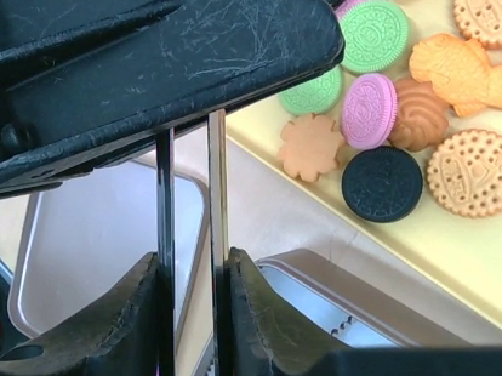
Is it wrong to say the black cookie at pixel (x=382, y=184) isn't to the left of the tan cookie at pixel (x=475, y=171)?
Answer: yes
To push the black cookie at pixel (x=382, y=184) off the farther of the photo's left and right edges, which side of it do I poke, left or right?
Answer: right
